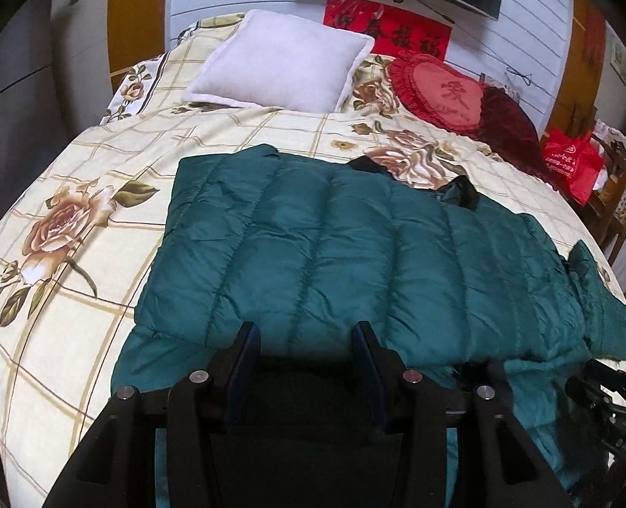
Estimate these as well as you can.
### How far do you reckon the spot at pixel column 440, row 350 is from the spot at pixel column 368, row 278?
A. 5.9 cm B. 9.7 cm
A

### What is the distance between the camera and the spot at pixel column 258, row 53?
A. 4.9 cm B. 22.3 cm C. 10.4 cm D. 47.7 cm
D

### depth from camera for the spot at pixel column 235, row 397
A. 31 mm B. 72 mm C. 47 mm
B

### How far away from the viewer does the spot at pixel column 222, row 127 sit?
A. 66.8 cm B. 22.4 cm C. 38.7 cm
C

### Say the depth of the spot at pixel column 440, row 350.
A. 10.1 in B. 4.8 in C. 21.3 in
B

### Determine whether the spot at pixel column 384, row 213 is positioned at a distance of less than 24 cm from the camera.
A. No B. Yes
B

